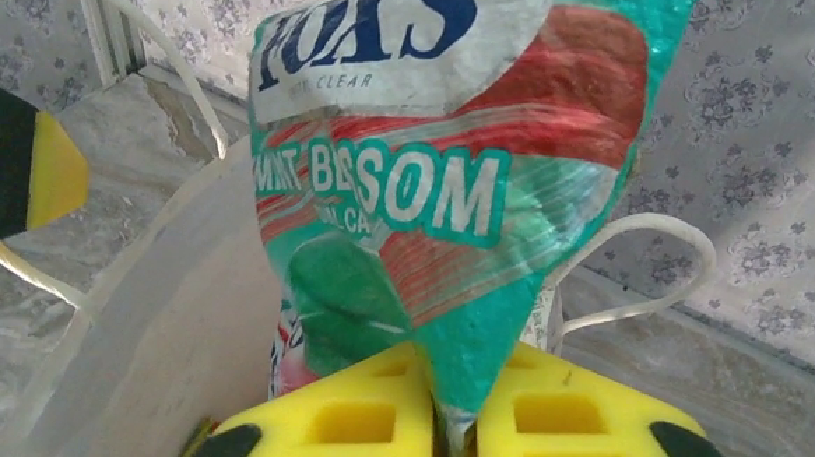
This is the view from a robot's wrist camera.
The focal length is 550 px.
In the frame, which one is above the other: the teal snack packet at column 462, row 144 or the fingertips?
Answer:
the teal snack packet at column 462, row 144
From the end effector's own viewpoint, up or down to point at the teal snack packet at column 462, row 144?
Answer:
up
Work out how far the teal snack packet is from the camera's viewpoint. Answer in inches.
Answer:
~2.9 inches
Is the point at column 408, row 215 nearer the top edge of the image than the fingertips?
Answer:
yes
